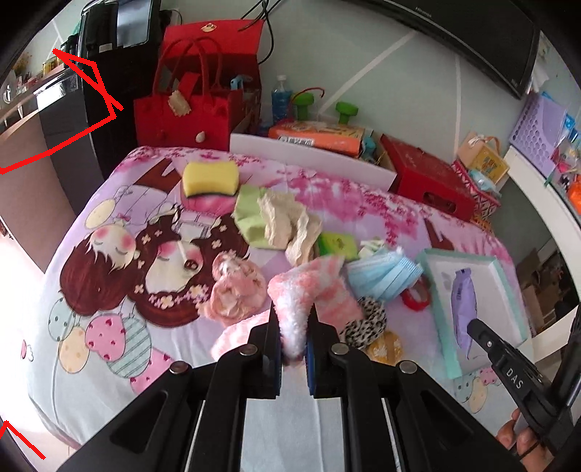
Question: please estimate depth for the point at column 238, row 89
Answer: 424mm

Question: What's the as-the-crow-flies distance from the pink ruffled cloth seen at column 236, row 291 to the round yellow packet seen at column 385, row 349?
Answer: 186mm

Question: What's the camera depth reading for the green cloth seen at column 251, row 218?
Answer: 293mm

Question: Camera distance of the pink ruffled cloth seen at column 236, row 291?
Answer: 224mm

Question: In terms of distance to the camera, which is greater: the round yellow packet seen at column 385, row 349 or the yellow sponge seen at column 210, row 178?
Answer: the yellow sponge

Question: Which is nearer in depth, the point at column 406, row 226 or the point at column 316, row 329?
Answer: the point at column 316, row 329

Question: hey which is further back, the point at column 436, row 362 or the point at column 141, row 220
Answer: the point at column 141, row 220

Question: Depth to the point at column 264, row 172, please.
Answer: 426mm

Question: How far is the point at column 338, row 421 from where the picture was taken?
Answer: 187mm

